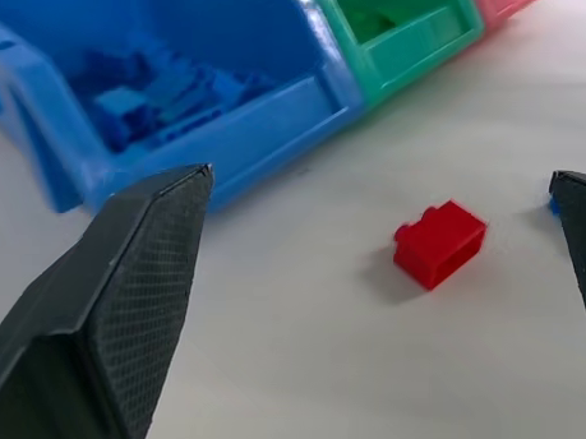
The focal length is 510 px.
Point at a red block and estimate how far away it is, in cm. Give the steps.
Position in the image: (439, 244)
Endpoints: (403, 269), (471, 214)
Size in pixels = sqrt((471 - 403)^2 + (269 - 214)^2) = 87 px
True size ≈ 3.6 cm
Distance = focal length * true size / size in pixels = 510 * 3.6 / 87 = 21.1 cm
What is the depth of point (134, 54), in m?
0.289
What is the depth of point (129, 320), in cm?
6.5
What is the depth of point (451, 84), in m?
0.316
